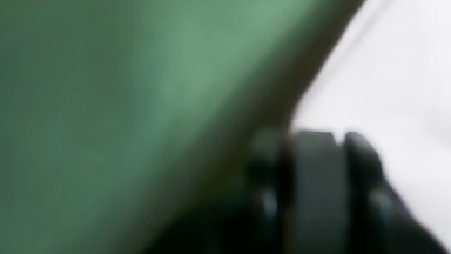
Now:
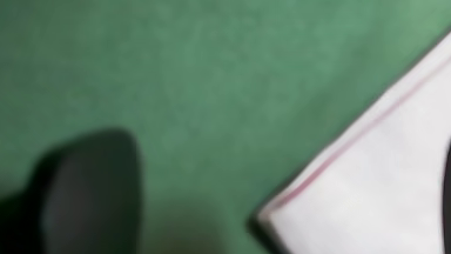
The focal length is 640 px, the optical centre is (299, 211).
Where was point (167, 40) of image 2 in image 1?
out of view
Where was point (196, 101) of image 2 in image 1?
out of view
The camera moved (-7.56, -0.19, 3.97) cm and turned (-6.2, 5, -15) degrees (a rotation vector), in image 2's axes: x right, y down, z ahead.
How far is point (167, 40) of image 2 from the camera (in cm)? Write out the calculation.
Match in image 1: out of view, so can't triangulate
Depth ≈ 14.2 cm
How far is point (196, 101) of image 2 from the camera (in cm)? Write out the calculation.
Match in image 1: out of view, so can't triangulate
Depth ≈ 14.6 cm
